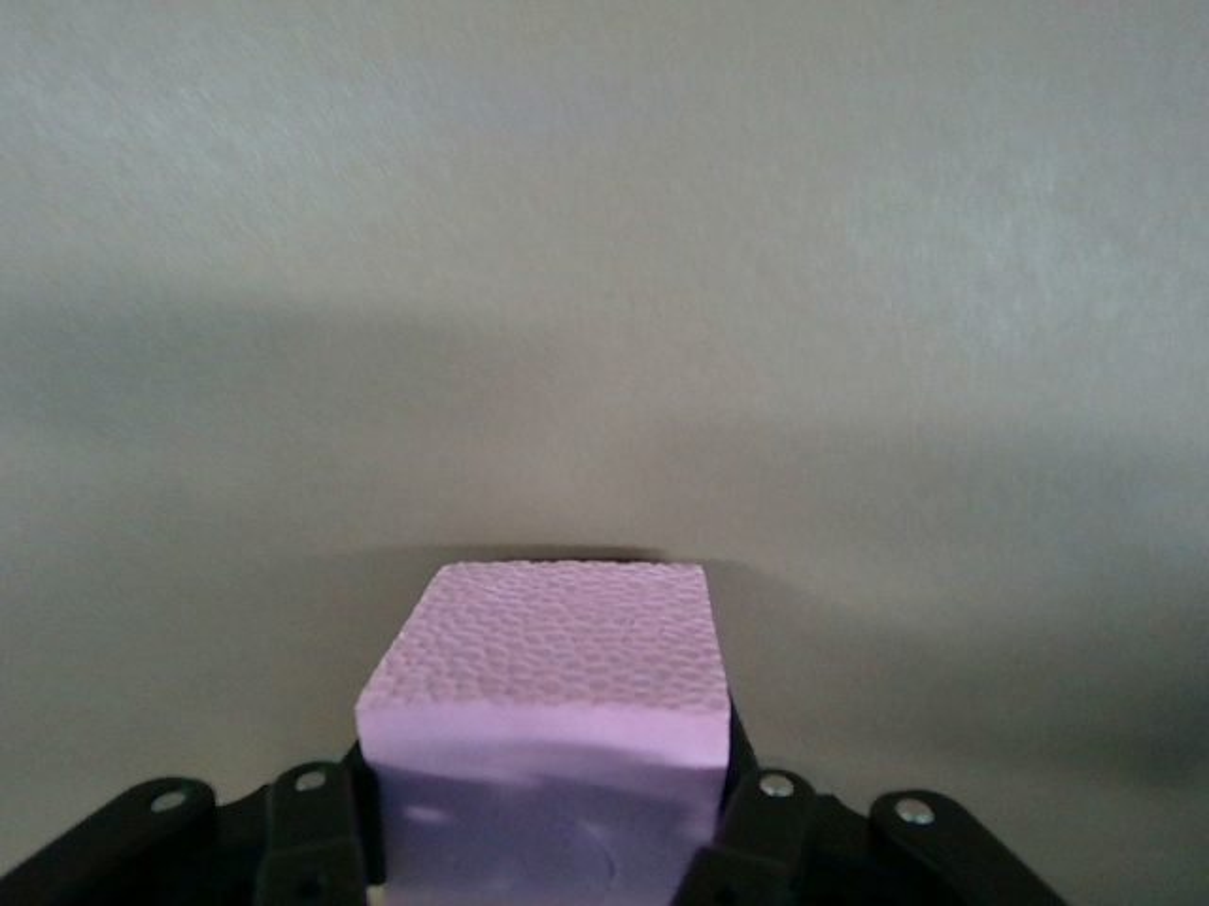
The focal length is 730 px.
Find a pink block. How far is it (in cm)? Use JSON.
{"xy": [543, 712], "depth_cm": 11.2}
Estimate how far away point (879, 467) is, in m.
0.179
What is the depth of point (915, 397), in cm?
17.5
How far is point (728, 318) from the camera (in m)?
0.172
